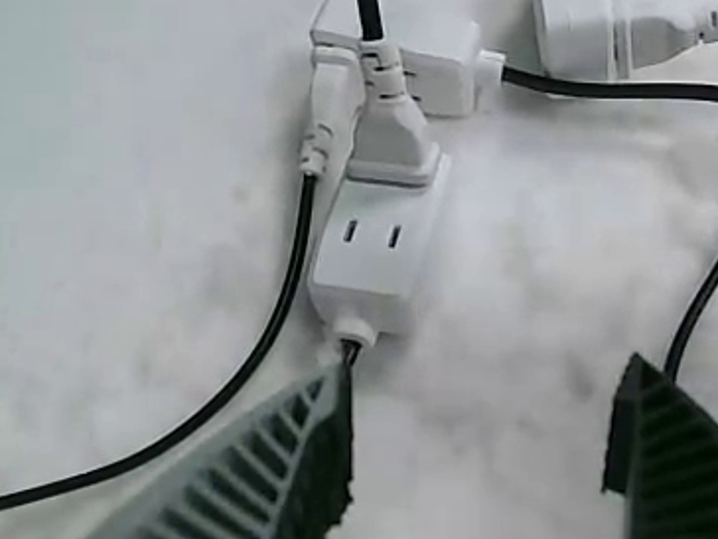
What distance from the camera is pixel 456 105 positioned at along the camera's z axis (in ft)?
0.776

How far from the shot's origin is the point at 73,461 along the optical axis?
8.44 inches

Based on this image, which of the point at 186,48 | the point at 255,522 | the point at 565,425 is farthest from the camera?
the point at 186,48

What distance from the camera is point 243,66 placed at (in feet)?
0.848

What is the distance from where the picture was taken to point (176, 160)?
0.813ft

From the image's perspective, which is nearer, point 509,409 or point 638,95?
point 509,409

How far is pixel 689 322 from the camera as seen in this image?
20.3 centimetres

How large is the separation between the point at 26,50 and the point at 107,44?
0.085 feet

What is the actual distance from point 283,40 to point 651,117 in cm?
10.7

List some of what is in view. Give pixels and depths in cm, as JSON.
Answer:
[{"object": "two-slot outlet socket", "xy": [373, 243], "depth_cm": 21.2}]

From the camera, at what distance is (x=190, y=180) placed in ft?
0.800

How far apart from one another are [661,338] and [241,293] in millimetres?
102

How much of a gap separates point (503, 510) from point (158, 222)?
115mm

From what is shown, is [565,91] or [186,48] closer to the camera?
[565,91]

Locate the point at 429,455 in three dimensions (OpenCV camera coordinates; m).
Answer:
(0.015, 0.041, 0.201)

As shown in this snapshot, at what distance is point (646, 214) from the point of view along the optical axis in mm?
218

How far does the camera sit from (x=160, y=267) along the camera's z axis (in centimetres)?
23.4

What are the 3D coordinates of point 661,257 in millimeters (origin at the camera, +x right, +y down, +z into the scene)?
(72, -3, 213)
